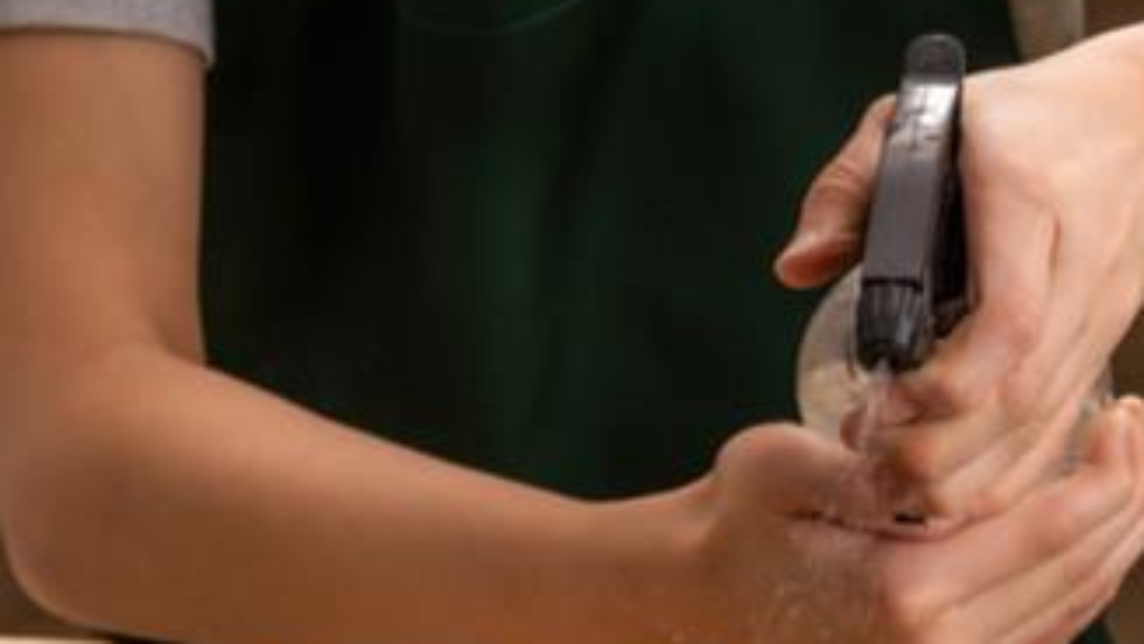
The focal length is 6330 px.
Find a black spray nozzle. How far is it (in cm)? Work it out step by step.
Pixel: (914, 215)
Edges: (897, 372), (935, 36)
Size in the image = sqrt((935 - 897)^2 + (372 - 36)^2) = 338 px
Physical size ≈ 8.9 cm
Distance = focal length * physical size / size in the image = 6330 * 8.9 / 338 = 166.7 cm
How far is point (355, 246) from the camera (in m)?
2.318
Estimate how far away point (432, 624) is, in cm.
202.3
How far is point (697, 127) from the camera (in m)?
2.282
